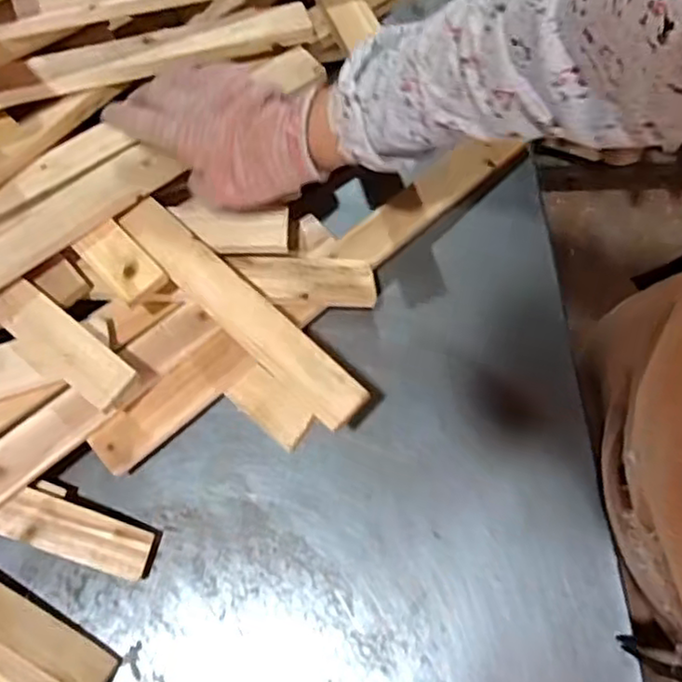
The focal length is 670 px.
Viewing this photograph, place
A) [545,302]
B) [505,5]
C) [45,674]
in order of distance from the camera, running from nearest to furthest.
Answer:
[505,5] → [45,674] → [545,302]

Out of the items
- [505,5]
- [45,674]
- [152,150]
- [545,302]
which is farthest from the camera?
[545,302]

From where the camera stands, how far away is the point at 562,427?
0.593 m

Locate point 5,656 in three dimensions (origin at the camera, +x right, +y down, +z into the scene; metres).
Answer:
(-0.251, 0.235, 0.494)

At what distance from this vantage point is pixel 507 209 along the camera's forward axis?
64.4 centimetres

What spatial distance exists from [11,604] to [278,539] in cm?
20.9

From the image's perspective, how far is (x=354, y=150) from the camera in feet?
1.530

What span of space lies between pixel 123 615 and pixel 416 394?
0.991 ft

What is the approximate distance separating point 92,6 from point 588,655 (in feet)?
2.149

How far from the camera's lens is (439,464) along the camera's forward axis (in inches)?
22.75

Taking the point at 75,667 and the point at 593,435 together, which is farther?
the point at 593,435

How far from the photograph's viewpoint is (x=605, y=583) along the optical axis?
54.8cm

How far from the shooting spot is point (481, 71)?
391 millimetres

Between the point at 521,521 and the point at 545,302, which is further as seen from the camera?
the point at 545,302

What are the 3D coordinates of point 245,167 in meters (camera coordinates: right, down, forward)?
(-0.072, -0.131, 0.497)

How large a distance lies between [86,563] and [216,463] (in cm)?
12.8

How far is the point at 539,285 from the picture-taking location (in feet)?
2.090

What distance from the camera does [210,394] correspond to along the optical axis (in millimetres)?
566

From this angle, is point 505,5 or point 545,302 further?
point 545,302

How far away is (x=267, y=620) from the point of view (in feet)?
1.757

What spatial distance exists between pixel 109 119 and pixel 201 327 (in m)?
0.185

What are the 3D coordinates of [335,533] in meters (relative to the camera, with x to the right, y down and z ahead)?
(-0.005, 0.158, 0.558)

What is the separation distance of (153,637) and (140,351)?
22.9 centimetres
